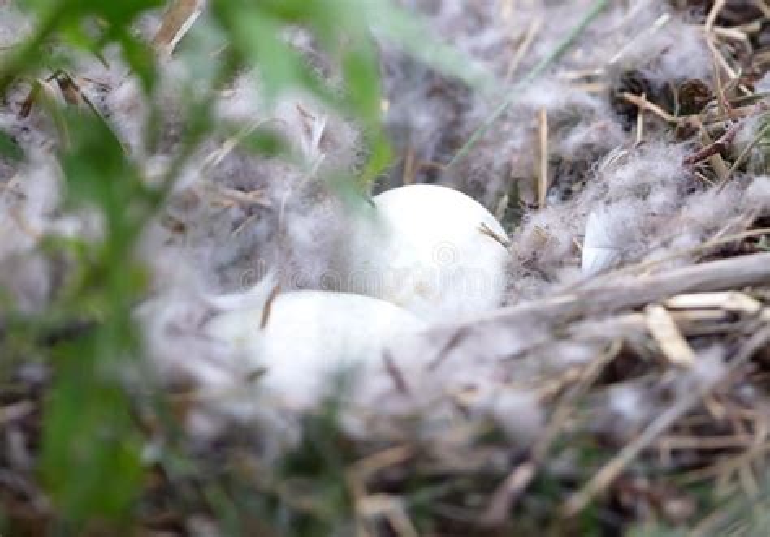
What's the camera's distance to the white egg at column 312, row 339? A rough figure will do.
Close to 64 cm.

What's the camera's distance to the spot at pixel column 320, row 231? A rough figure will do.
Close to 76 cm.

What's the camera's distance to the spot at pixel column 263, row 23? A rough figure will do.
Close to 54 cm.

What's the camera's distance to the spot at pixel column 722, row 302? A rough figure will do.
Close to 64 cm.

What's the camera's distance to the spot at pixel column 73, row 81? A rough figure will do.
Close to 78 cm.

